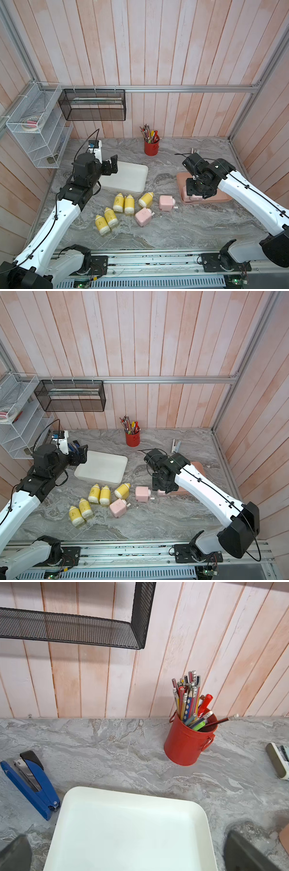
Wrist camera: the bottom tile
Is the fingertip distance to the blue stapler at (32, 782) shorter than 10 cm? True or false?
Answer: False
